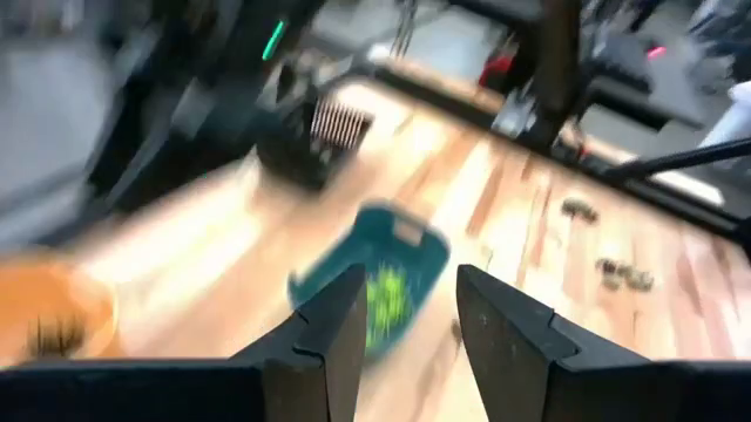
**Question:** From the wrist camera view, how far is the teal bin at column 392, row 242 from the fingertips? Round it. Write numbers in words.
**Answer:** thirty centimetres

